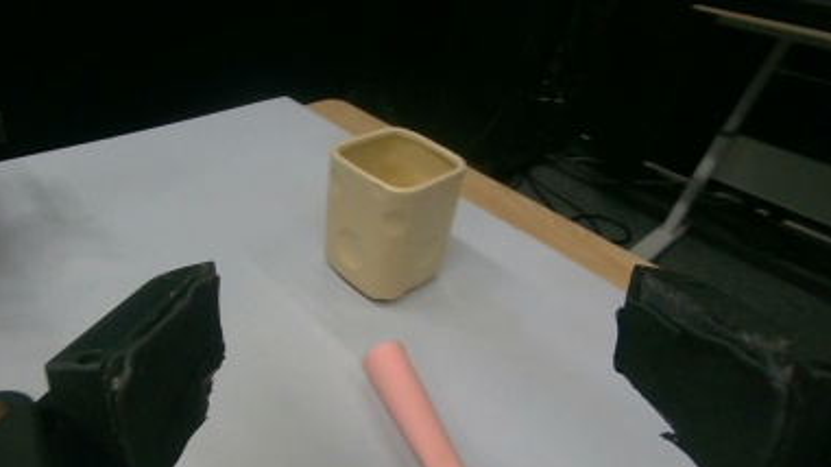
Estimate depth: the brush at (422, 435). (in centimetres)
27.3 centimetres

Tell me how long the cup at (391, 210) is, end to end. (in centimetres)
13.7 centimetres

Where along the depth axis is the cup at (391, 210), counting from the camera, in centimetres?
31.8 centimetres

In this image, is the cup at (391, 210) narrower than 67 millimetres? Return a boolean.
false

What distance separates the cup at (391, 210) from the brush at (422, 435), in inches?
5.6 inches

